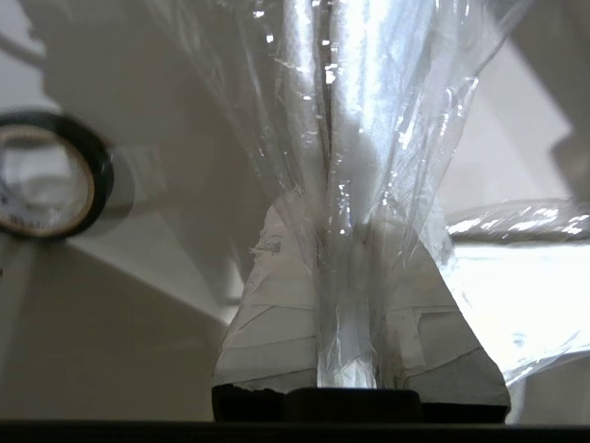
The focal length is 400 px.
The spot at pixel <504, 206> — depth?
A) 5 centimeters B) 25 centimeters C) 9 centimeters D) 15 centimeters

B)

Which is nearer in depth, the spot at pixel <92, 31> or the spot at pixel <224, 287>?
A) the spot at pixel <224, 287> B) the spot at pixel <92, 31>

B)

Along the viewing direction, how far away is the spot at pixel <268, 109>?
A) 12 centimeters B) 19 centimeters

B)

Depth ordering question: the spot at pixel <506, 256> in front of the spot at pixel <195, 215> relative to the camera?
A) Yes B) No

B)

Find the distance between the spot at pixel <155, 218> and the camera.
A) 21 centimeters B) 41 centimeters

A)

Find the real distance, not the image one, between the spot at pixel <504, 206> and the spot at pixel <92, 31>.
A) 42 centimeters B) 25 centimeters

B)

